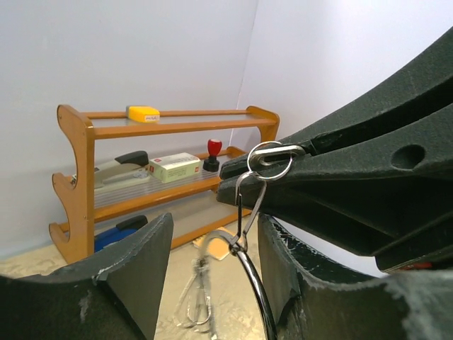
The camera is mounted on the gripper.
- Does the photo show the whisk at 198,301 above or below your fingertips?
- below
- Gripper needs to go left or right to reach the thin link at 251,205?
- right
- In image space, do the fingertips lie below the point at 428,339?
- no
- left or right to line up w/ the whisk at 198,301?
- left
